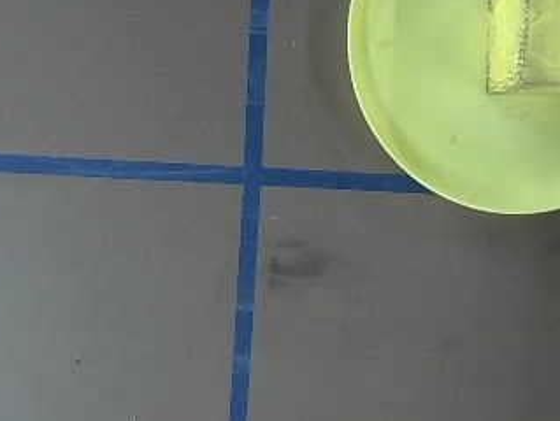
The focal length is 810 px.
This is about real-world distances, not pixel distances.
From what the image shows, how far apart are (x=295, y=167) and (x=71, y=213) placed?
12.7cm

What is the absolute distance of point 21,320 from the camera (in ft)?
1.473

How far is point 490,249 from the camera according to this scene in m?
0.460

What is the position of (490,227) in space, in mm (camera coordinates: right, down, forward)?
(118, 10, 459)

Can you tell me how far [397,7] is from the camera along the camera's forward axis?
1.464ft

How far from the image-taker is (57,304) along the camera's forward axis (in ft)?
1.474

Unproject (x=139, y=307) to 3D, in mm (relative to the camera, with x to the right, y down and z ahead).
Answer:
(-79, 55, 452)

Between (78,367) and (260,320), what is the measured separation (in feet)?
0.351

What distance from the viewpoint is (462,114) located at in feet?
1.481

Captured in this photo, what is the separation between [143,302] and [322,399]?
4.57 inches

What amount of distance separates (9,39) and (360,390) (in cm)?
27.4

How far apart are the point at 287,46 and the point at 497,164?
13.2 cm

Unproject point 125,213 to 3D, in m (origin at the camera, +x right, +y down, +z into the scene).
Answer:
(-0.085, 0.002, 0.448)

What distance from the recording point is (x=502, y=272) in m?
0.461

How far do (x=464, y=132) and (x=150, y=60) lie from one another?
17.5 cm

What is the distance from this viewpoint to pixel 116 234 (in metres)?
0.449

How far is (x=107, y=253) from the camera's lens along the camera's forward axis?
44.9 cm

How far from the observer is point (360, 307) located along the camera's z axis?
1.502 feet
